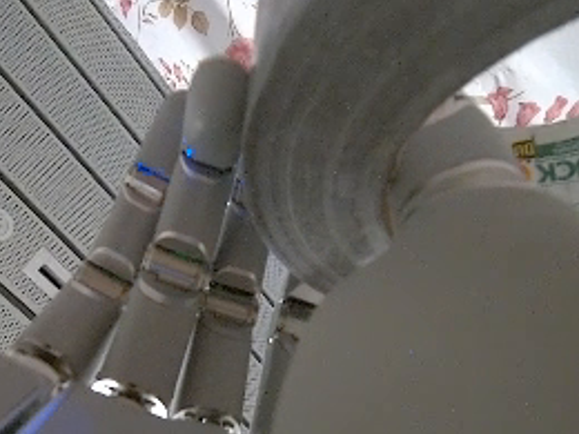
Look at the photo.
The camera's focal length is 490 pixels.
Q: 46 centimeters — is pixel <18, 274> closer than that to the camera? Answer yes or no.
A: No
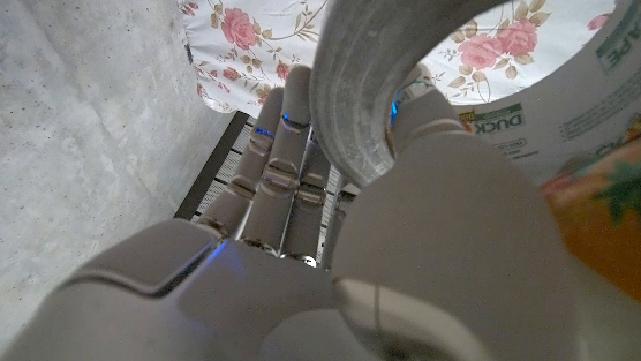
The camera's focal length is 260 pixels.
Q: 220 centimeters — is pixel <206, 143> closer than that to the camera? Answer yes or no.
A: Yes
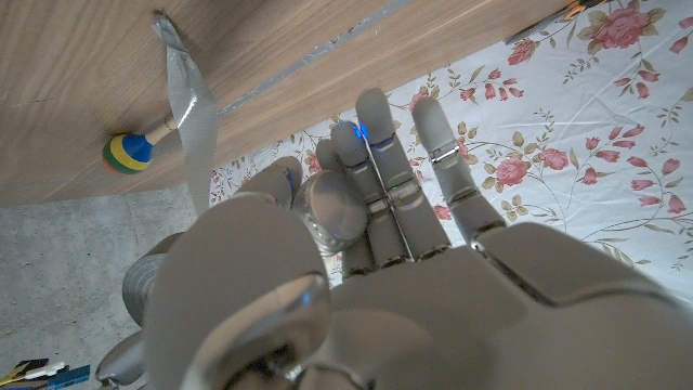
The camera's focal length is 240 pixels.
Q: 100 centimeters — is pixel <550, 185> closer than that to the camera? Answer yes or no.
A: Yes
